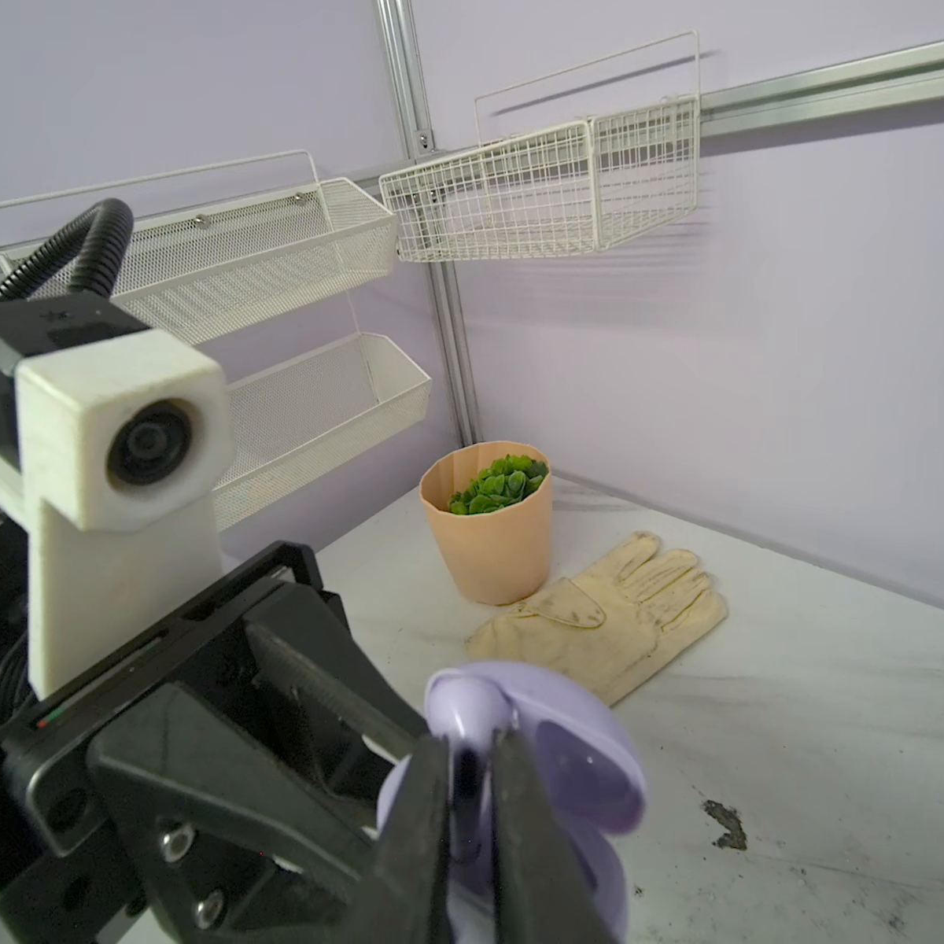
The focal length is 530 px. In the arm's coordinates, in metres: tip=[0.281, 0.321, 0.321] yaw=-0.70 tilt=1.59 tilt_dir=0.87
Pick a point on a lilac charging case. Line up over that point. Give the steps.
Lilac charging case: pixel (481, 696)
Going straight down, the gripper lands at: (458, 758)
Offset right in the image: about 0.005 m
Offset up in the image: about 0.008 m
Image right, in the arm's axes = (cos(yaw), sin(yaw)) = (cos(-0.70), sin(-0.70)) = (0.765, -0.644)
Image up, in the arm's axes = (-sin(yaw), cos(yaw)) = (0.644, 0.765)
Move = offset right * image right + offset up * image up = 0.005 * (0.765, -0.644) + 0.008 * (0.644, 0.765) = (0.009, 0.003) m
Target = tip + move = (0.281, 0.321) + (0.009, 0.003) = (0.290, 0.324) m
Length of the move = sqrt(0.009^2 + 0.003^2) = 0.009 m
Lined up before the move (within 0.02 m)? 0.009 < 0.02, so yes
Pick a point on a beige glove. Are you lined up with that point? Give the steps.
Beige glove: pixel (607, 624)
Going straight down, the gripper lands at: (458, 758)
Offset right in the image: about 0.092 m
Offset up in the image: about 0.324 m
Image right, in the arm's axes = (cos(yaw), sin(yaw)) = (cos(-0.70), sin(-0.70)) = (0.765, -0.644)
Image up, in the arm's axes = (-sin(yaw), cos(yaw)) = (0.644, 0.765)
Move = offset right * image right + offset up * image up = 0.092 * (0.765, -0.644) + 0.324 * (0.644, 0.765) = (0.279, 0.189) m
Target = tip + move = (0.281, 0.321) + (0.279, 0.189) = (0.560, 0.510) m
Length of the move = sqrt(0.279^2 + 0.189^2) = 0.337 m
Lined up (within 0.02 m)? 0.337 >= 0.02, so no
